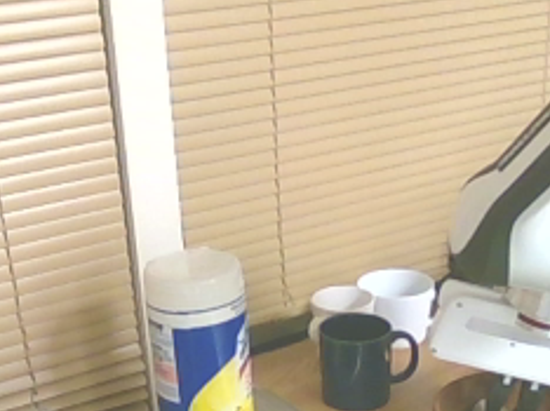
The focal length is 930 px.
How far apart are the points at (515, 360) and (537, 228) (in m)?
0.216
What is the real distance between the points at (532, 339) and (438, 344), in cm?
8.8
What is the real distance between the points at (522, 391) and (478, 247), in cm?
25.0
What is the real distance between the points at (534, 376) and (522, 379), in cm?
1.5
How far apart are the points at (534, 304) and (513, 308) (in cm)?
3.1
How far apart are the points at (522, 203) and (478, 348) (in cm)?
25.6
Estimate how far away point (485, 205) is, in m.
0.727
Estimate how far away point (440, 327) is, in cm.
91.3
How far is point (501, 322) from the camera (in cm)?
89.6
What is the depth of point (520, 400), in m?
0.933
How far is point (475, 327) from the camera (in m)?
0.907
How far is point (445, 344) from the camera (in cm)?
91.8
